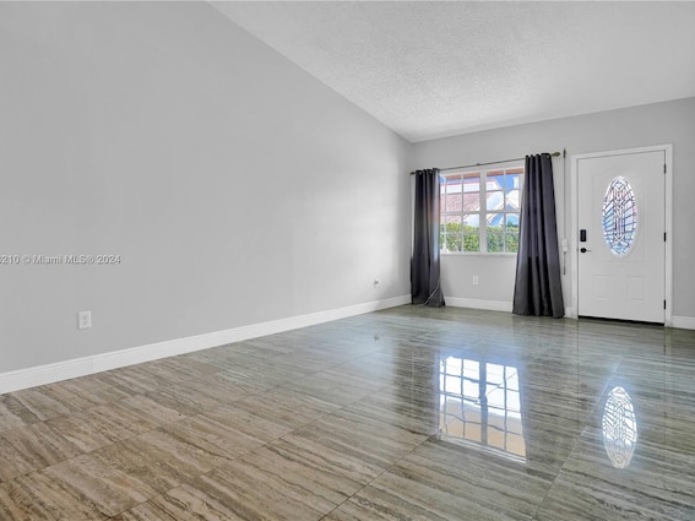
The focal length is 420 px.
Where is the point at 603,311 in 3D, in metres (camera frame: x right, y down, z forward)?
(3.21, 0.64, 5.17)

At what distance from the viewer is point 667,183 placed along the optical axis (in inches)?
186

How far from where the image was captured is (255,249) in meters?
4.27

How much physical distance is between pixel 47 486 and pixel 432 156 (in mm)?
6128

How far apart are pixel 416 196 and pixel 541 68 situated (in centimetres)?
269

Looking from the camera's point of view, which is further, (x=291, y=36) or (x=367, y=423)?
(x=291, y=36)

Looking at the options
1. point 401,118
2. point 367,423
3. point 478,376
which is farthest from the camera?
point 401,118

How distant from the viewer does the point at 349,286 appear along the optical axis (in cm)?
557

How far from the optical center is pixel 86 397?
2.58 metres

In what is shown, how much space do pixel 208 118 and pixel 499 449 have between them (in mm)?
3509

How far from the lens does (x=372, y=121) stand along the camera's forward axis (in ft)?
19.4

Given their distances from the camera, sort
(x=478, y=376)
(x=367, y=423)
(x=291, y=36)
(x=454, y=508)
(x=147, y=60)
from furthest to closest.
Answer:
(x=291, y=36), (x=147, y=60), (x=478, y=376), (x=367, y=423), (x=454, y=508)

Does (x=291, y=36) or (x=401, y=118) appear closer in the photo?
(x=291, y=36)

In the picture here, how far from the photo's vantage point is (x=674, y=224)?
4678 millimetres

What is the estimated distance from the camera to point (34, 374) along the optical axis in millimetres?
2815

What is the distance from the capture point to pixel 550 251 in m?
5.43

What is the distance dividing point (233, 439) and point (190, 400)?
2.19ft

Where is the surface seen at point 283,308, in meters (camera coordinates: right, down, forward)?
(-0.69, 0.52, 4.59)

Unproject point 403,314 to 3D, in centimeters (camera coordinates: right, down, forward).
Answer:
(77, 74, 569)

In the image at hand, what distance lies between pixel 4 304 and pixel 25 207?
0.63 m

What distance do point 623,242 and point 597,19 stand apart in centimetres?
267

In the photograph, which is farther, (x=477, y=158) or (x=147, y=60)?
(x=477, y=158)

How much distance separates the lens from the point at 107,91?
317 cm
